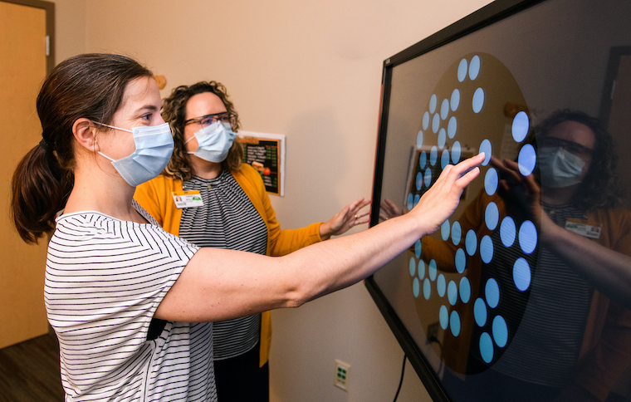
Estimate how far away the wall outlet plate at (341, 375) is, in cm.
188.8
